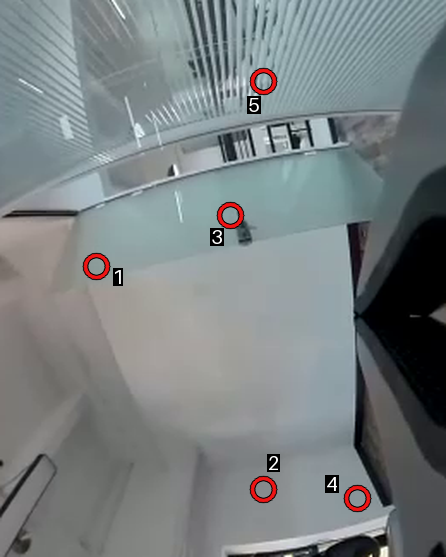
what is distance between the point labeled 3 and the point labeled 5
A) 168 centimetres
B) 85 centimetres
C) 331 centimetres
B
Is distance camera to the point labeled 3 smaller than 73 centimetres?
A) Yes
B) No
B
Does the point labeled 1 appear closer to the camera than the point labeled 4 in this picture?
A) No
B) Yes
B
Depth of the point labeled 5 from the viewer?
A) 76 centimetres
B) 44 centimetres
A
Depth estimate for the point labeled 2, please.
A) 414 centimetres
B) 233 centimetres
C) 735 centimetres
B
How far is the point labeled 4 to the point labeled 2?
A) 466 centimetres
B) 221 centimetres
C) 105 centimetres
C
